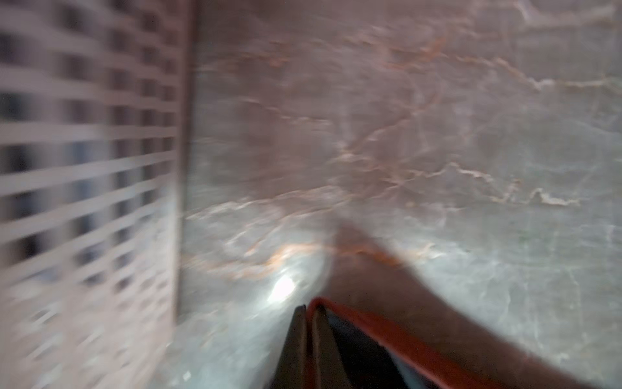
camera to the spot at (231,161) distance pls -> 12.2 centimetres
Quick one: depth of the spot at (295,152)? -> 11.2 centimetres
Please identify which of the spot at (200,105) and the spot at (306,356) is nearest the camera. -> the spot at (306,356)
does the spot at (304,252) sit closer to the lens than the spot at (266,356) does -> yes
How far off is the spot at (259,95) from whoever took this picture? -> 11.1 centimetres
